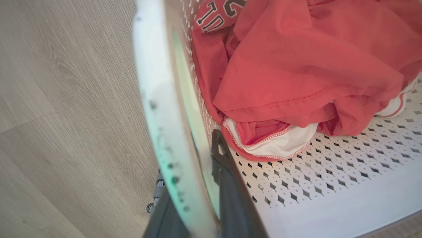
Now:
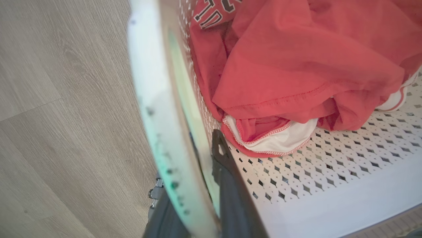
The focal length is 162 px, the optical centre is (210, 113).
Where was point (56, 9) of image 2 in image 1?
[46, 21]
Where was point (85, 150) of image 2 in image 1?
[82, 163]
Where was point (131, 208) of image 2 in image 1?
[130, 217]
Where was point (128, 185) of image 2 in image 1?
[126, 195]
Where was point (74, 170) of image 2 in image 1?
[71, 182]
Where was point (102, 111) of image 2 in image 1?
[97, 124]
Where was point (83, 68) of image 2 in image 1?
[76, 81]
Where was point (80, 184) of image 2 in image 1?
[78, 195]
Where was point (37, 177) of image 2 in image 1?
[34, 189]
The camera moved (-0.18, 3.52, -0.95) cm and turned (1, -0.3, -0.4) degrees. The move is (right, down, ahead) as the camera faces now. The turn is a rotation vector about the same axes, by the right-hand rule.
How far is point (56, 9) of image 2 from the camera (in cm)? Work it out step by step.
Match in image 1: (46, 21)
Lens distortion: too large to triangulate
Estimated depth ≈ 30.0 cm
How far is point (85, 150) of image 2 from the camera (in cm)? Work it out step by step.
Match in image 1: (82, 163)
Lens distortion: small
Corrected for the turn = (82, 163) rotated by (-1, 0.3, 0.4) degrees = (82, 165)
Shift in y = 165 − 150 = 15 px
Pixels from centre = 165 − 113 = 52 px
Depth = (focal length × move down − pixels from centre × move ahead) / shift = (162 × 3.52 − 52 × (-0.95)) / 15 = (570.24 − (-49.4)) / 15 = 619.64 / 15 = 41.3 cm
